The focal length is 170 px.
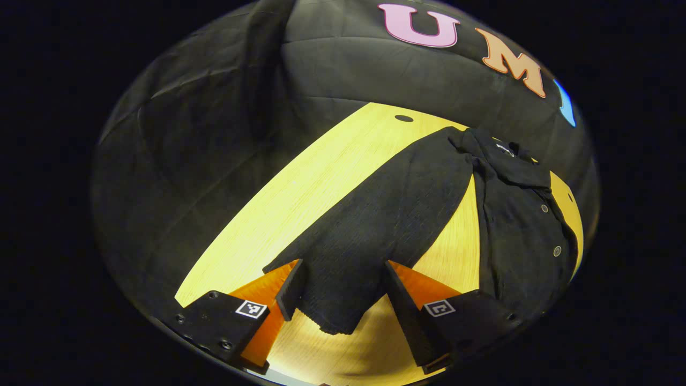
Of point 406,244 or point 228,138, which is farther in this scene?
point 228,138

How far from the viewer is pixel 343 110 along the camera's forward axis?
0.665m

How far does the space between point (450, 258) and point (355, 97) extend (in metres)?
0.713

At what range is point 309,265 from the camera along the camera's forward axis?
0.138m

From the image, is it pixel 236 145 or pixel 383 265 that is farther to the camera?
pixel 236 145

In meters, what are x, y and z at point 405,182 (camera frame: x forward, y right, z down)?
(0.211, 0.081, -0.020)

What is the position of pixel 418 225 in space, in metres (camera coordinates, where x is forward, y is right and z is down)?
(0.167, 0.080, 0.037)

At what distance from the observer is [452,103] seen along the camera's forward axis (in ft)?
1.491

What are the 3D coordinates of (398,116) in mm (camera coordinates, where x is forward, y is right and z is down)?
(409, 152, -249)

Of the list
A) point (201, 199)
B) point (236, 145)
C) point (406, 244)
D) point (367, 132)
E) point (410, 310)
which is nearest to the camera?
point (410, 310)

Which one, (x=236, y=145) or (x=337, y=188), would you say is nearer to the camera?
(x=337, y=188)

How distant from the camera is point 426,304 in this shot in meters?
0.065

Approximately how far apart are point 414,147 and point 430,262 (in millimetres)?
217

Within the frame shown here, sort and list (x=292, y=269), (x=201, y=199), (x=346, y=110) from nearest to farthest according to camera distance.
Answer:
(x=292, y=269) → (x=201, y=199) → (x=346, y=110)

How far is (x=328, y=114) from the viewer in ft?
2.304

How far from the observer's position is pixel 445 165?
238mm

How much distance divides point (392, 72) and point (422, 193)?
59.8 cm

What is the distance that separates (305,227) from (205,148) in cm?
47.3

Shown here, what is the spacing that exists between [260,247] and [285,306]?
0.282 ft

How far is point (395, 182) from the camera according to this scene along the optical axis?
0.688 ft

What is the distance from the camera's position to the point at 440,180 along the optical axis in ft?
0.697

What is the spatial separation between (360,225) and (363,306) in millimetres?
90

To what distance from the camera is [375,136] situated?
0.313 metres
